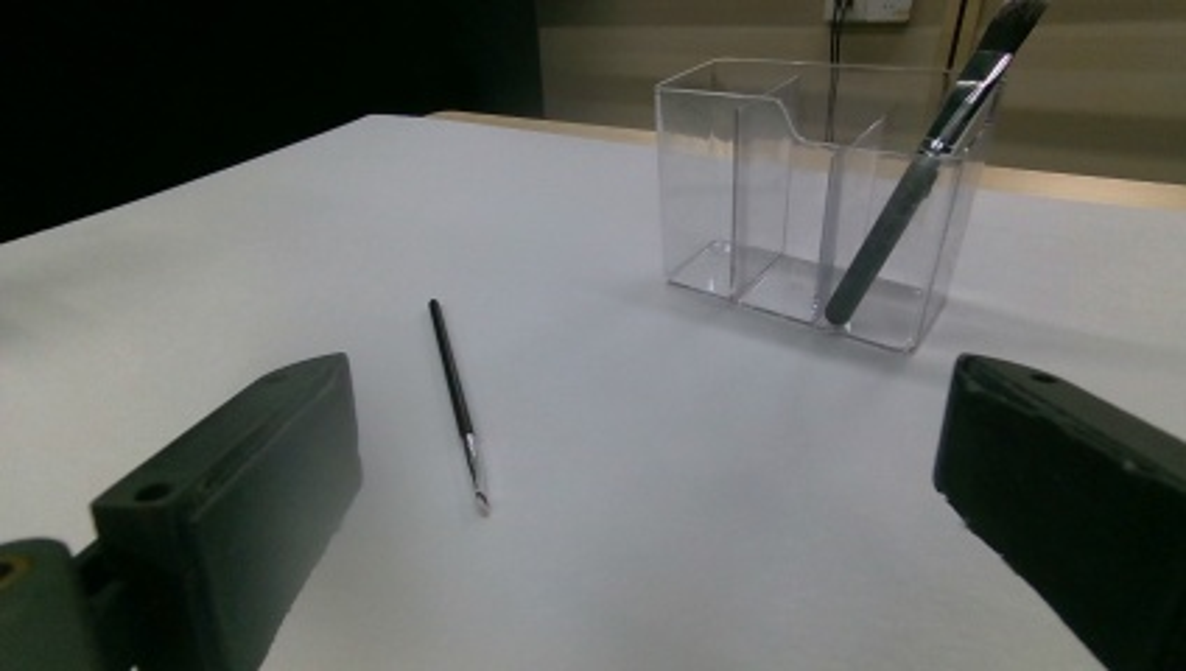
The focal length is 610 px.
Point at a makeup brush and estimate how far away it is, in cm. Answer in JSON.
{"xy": [960, 107], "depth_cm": 23.0}
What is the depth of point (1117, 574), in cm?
5.8
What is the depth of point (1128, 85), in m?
1.117
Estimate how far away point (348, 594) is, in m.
0.189
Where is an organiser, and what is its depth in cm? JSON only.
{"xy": [787, 135], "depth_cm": 23.7}
